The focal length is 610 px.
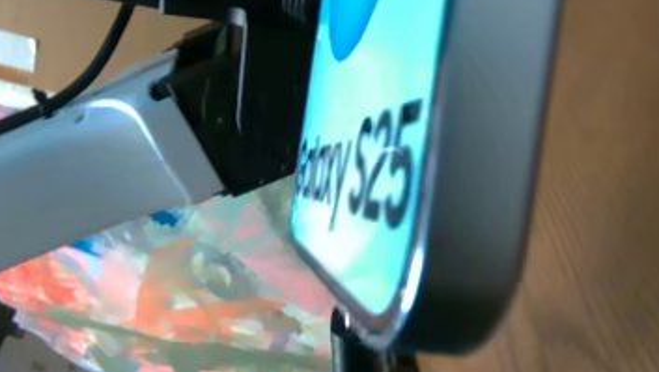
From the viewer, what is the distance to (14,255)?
0.272 meters

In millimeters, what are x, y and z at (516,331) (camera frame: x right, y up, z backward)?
(139, -108, -445)

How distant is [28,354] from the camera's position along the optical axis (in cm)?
34.5

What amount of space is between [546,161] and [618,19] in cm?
11.3

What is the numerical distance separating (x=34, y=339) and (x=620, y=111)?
0.396 metres

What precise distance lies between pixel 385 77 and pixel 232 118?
19.4 centimetres

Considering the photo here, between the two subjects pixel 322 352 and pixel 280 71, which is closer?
pixel 280 71

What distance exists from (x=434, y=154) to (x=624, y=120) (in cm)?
40.5

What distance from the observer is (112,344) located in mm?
1129

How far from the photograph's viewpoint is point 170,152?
248mm

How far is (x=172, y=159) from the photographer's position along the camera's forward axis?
250mm

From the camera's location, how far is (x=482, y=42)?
0.122 feet

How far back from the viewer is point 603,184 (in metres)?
0.396

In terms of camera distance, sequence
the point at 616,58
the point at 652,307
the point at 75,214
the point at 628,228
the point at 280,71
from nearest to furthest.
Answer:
the point at 280,71 → the point at 75,214 → the point at 652,307 → the point at 628,228 → the point at 616,58

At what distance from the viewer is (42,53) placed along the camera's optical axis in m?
0.810

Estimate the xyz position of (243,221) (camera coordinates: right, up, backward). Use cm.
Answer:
(-14.1, -5.9, -100.4)

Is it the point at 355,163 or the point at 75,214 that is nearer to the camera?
the point at 355,163

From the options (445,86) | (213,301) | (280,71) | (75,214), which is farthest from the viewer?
(213,301)

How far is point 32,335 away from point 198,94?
215mm

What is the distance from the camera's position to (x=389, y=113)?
47 mm

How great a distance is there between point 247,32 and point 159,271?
89.4 cm

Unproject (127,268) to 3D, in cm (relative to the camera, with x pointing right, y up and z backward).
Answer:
(-34.5, -14.1, -104.0)

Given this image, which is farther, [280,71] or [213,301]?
[213,301]
